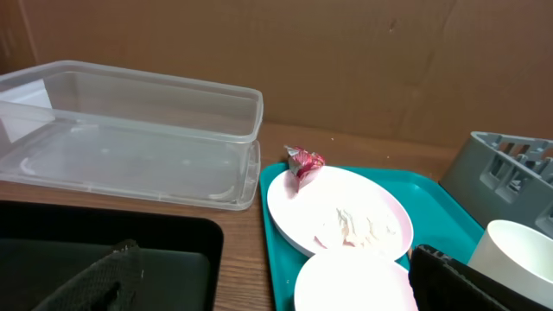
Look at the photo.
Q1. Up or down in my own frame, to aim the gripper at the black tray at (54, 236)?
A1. Shift down.

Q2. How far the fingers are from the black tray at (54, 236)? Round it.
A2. Looks like 28 centimeters.

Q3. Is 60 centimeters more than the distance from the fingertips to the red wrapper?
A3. Yes.

